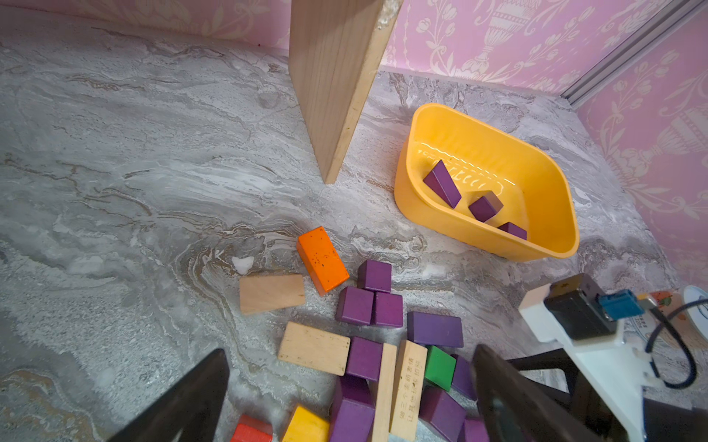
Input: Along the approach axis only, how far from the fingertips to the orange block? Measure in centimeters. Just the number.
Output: 14.6
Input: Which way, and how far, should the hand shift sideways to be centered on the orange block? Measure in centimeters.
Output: 3.0 to the left
